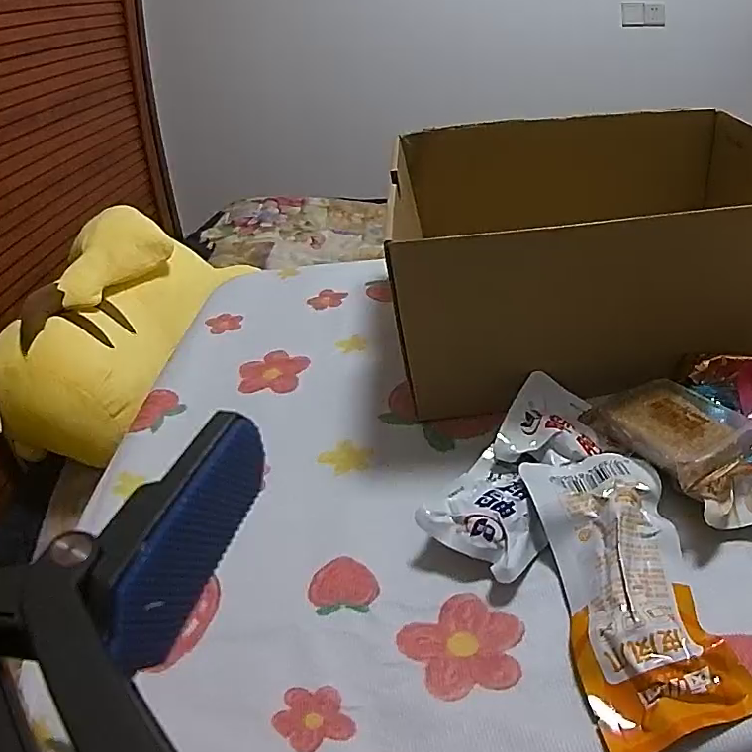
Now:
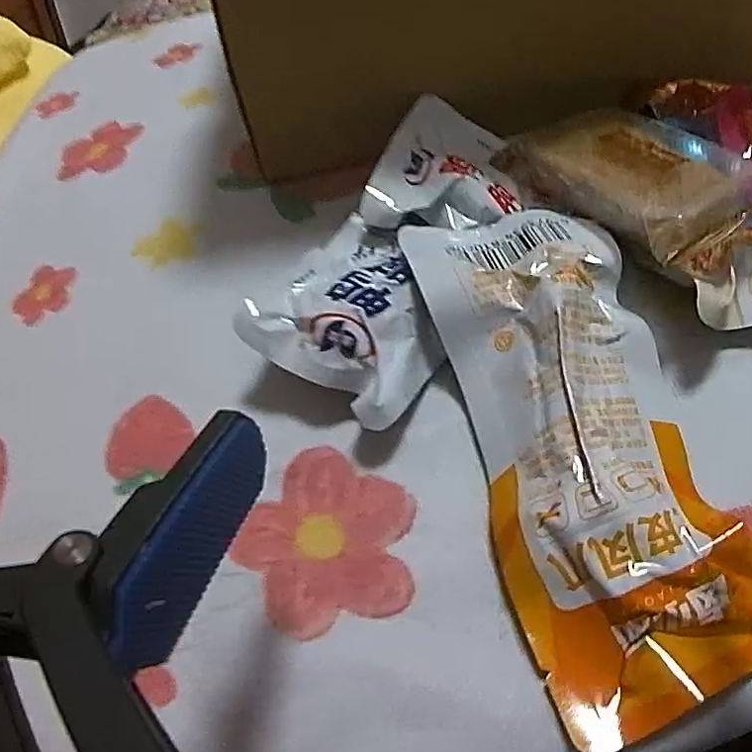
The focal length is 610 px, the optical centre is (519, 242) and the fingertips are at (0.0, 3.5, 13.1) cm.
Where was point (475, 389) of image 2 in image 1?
[565, 563]
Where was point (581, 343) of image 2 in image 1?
[631, 537]
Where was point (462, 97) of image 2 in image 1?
[561, 367]
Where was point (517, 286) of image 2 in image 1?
[594, 502]
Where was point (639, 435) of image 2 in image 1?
[664, 590]
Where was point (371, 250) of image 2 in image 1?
[499, 476]
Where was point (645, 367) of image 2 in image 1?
[671, 552]
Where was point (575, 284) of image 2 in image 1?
[630, 502]
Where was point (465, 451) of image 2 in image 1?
[556, 599]
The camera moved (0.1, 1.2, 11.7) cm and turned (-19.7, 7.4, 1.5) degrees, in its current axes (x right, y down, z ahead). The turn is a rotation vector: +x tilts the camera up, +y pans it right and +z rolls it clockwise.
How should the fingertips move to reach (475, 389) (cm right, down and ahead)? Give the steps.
Match in image 1: (565, 563)
Lens distortion: too large to triangulate
Depth by eye ≈ 16.8 cm
Right of the camera ≈ -1.2 cm
Down from the camera ≈ 4.2 cm
Offset = (right, down, depth) - fingertips = (-1.2, 4.2, 16.8) - (0.0, 3.5, 13.1) = (-1.2, 0.7, 3.7) cm
Between the fingers? no
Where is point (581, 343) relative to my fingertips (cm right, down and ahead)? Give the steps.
Match in image 1: (631, 537)
Lens distortion: too large to triangulate
Depth by eye ≈ 16.4 cm
Right of the camera = (x - centre x) · depth / focal length = (581 - 519) · 16.4 / 610 = 1.7 cm
Down from the camera = (y - centre y) · depth / focal length = (343 - 242) · 16.4 / 610 = 2.7 cm
Offset = (right, down, depth) - fingertips = (1.7, 2.7, 16.4) - (0.0, 3.5, 13.1) = (1.7, -0.8, 3.3) cm
Between the fingers? no
